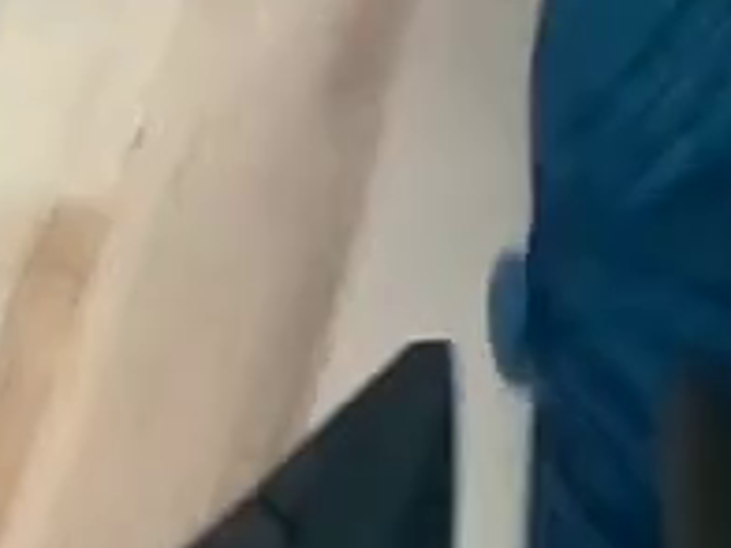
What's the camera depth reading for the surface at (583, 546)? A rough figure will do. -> approximately 12 centimetres
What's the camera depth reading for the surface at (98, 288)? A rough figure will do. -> approximately 21 centimetres
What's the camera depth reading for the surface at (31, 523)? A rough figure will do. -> approximately 19 centimetres
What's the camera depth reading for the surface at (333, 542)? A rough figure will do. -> approximately 7 centimetres
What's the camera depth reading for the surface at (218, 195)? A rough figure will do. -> approximately 21 centimetres
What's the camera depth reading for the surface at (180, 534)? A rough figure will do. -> approximately 19 centimetres
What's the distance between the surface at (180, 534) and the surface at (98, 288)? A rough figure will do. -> approximately 5 centimetres
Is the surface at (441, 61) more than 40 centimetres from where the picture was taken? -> nope
